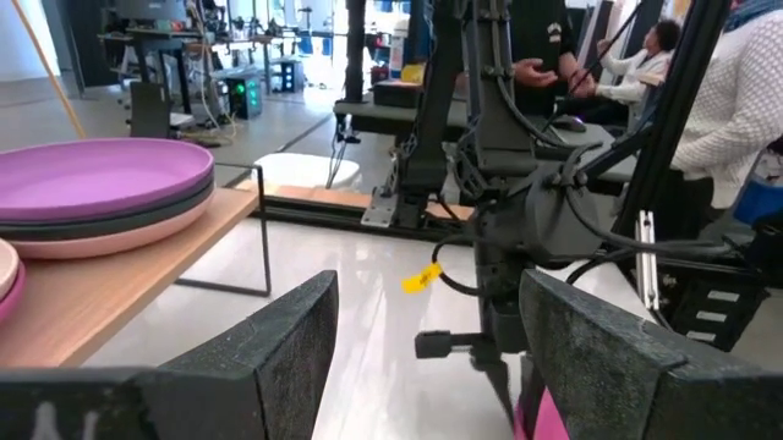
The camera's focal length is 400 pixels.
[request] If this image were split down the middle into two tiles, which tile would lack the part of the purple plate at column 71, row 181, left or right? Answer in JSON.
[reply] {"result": "right"}
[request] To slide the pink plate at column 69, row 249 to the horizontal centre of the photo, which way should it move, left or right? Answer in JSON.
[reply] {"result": "right"}
